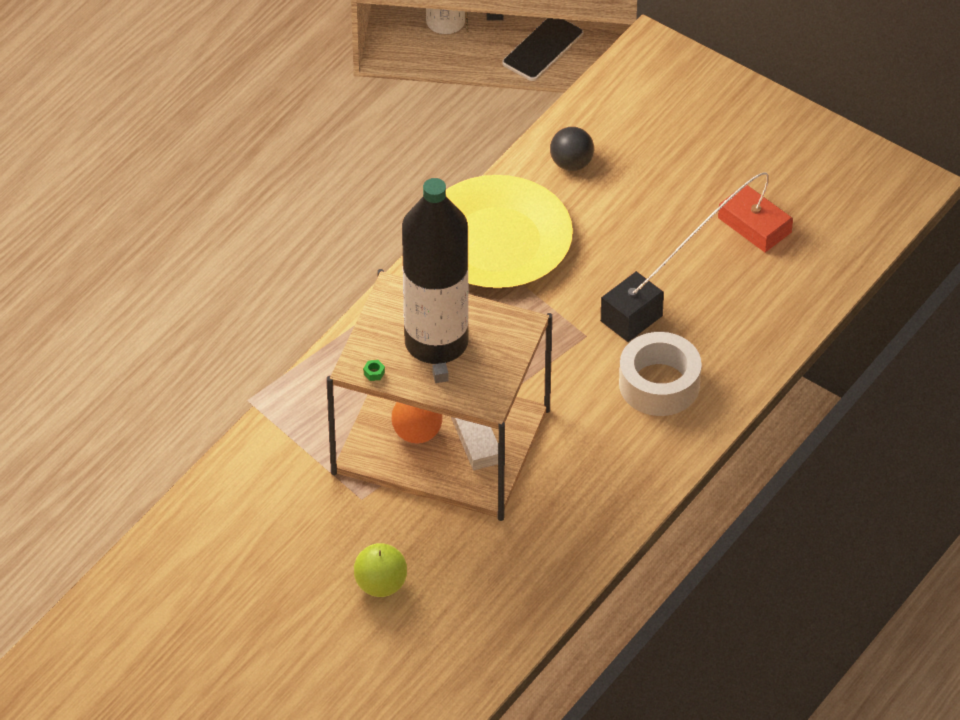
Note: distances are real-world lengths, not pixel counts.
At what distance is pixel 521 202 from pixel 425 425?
490 mm

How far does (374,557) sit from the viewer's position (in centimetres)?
520.9

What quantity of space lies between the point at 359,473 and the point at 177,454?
90.6 centimetres

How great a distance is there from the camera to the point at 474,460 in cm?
535.6

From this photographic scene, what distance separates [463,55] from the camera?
6.777 m

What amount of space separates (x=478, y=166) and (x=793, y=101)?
913mm

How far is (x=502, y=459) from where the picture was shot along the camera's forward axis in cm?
522.7

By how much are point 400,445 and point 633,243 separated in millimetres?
516

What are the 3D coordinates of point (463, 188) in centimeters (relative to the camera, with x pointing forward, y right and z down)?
(570.3, -2.4, -25.4)

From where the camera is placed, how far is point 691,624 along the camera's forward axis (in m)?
5.194

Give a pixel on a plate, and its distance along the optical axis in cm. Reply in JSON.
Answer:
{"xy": [511, 229], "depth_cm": 567.3}

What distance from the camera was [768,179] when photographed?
18.342 ft

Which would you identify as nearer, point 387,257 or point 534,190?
point 534,190

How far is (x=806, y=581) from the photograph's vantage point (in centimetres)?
554.2

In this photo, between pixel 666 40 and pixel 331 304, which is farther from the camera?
pixel 331 304

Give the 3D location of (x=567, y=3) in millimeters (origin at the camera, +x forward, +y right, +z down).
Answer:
(6603, 150, -611)

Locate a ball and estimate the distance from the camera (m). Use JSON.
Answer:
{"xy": [572, 148], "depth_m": 5.703}

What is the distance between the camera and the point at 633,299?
5.516 m

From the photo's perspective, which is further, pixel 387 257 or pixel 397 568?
pixel 387 257
